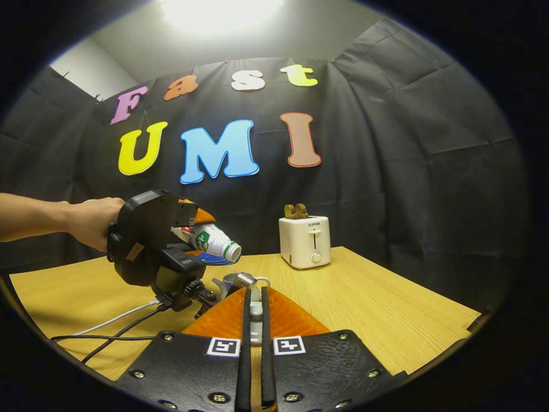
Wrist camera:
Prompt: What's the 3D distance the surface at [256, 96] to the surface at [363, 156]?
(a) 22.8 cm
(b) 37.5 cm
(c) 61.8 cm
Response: (c)

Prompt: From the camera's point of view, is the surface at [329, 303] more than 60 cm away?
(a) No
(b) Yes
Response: (a)

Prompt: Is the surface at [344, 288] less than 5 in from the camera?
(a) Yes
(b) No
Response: (b)

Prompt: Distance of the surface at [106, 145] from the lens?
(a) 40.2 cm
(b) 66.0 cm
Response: (b)

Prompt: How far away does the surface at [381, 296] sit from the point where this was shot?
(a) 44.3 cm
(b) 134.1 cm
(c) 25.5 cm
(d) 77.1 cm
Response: (c)

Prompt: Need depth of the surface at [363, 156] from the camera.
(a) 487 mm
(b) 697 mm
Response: (b)

